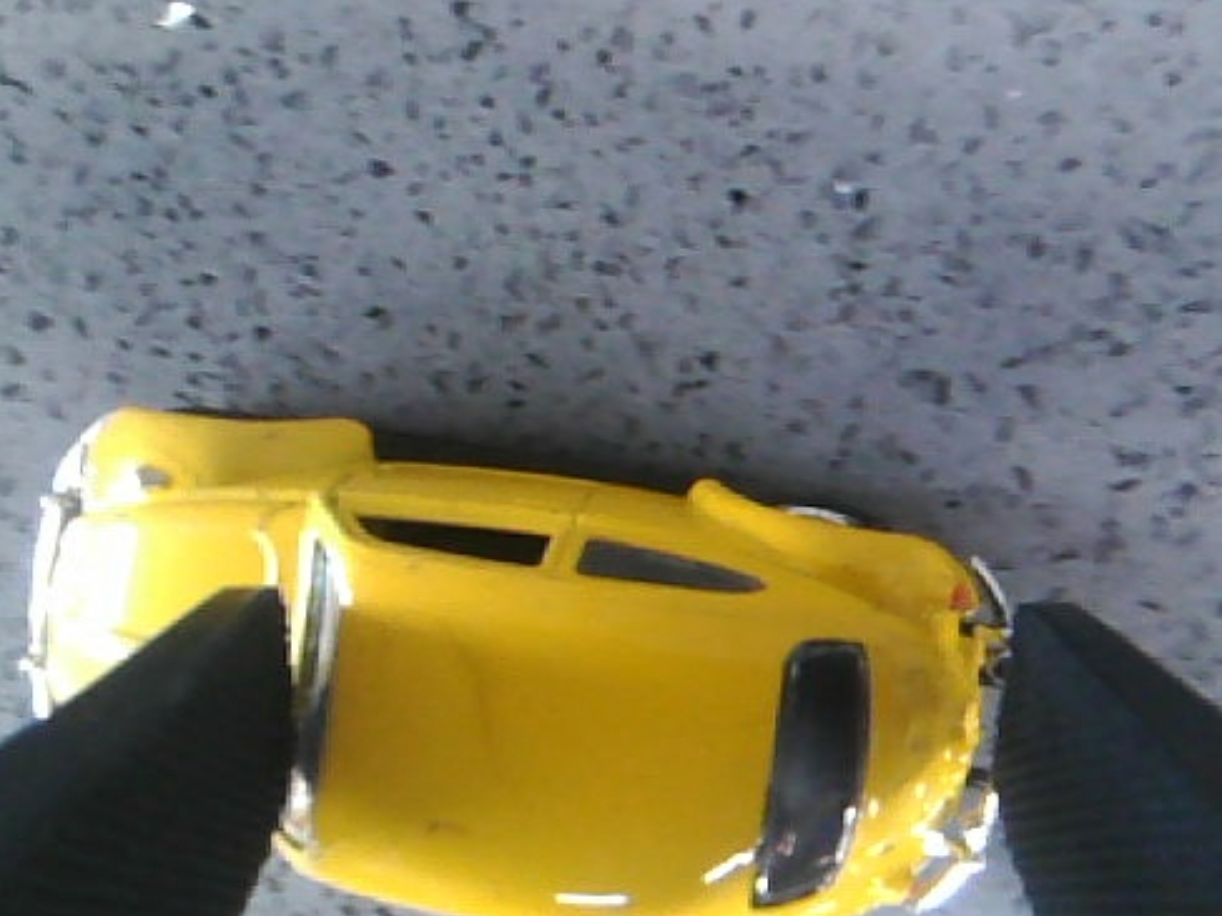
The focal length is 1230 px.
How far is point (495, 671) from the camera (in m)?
0.110
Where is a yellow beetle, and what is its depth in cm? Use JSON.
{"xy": [595, 706], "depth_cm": 11.0}
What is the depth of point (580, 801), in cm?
10.9
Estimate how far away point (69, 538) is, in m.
0.126
